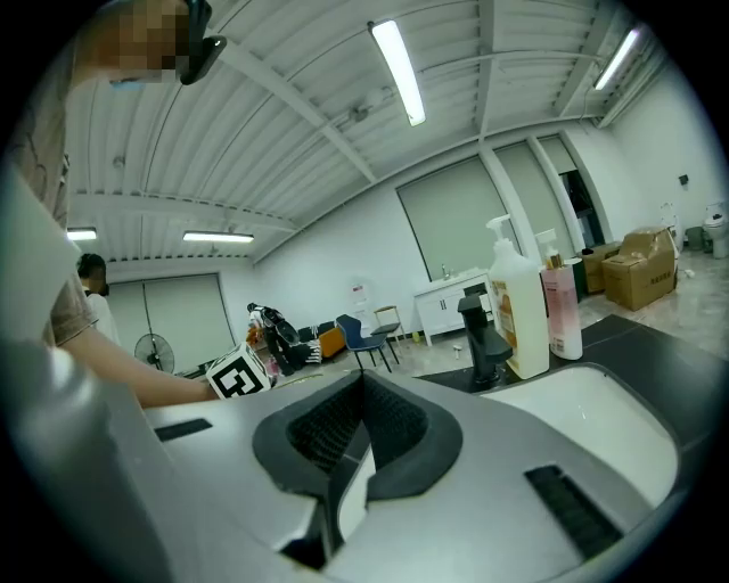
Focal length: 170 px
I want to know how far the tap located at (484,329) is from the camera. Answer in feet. ~0.9 ft
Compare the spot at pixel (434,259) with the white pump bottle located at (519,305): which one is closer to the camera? the white pump bottle located at (519,305)
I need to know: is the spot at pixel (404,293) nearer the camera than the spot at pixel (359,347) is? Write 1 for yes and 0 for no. 0
